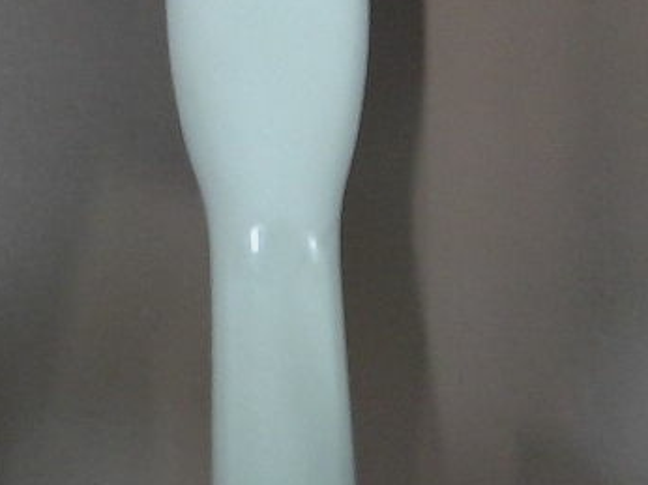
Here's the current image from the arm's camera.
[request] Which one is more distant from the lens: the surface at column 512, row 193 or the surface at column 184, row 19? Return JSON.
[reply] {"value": "surface at column 512, row 193"}
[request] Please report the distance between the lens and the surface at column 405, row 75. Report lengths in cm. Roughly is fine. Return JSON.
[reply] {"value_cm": 22}
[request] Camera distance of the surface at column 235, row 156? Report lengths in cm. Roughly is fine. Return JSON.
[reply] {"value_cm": 15}
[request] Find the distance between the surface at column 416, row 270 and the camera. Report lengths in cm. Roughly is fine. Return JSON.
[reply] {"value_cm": 22}
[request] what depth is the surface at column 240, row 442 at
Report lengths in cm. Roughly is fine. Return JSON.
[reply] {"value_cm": 15}
